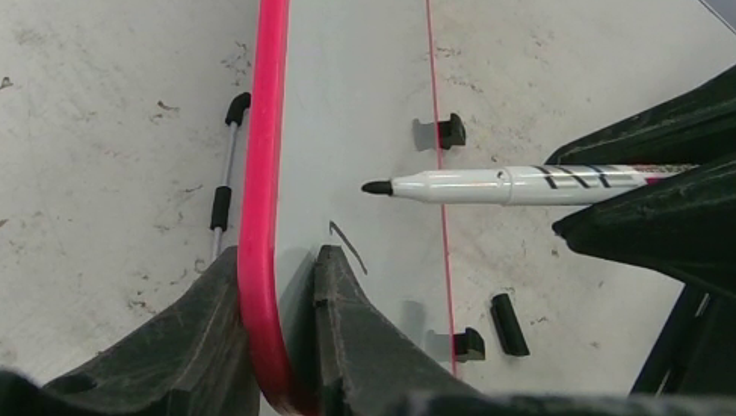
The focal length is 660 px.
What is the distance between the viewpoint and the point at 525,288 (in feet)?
1.541

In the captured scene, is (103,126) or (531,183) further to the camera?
(103,126)

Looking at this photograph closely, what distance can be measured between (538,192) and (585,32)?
52.2cm

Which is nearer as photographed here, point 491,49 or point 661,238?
point 661,238

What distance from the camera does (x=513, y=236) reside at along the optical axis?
0.486m

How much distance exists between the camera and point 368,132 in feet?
0.668

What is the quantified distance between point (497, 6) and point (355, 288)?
1.750ft

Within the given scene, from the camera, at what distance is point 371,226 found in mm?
194

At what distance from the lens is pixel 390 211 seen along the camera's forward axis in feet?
0.727

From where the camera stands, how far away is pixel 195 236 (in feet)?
1.247

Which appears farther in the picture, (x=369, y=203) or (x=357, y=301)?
(x=369, y=203)

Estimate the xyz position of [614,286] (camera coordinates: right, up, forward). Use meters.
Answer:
(0.182, -0.058, 0.508)

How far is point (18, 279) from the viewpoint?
12.86 inches

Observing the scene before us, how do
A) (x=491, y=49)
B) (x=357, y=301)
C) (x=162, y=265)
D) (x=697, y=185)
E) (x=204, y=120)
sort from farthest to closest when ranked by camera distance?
(x=491, y=49) → (x=204, y=120) → (x=162, y=265) → (x=697, y=185) → (x=357, y=301)

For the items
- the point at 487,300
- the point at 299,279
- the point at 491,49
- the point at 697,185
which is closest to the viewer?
the point at 299,279

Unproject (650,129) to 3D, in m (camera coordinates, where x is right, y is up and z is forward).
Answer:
(0.073, 0.021, 0.176)

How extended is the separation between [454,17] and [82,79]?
1.038 ft

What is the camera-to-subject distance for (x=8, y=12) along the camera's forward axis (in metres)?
0.387

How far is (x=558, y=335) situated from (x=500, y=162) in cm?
13.4

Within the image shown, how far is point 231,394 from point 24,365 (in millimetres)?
270

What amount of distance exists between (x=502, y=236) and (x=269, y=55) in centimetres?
36.8

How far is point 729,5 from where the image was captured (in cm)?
81.1

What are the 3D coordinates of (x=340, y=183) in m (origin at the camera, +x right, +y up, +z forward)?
(-0.007, 0.006, 0.169)
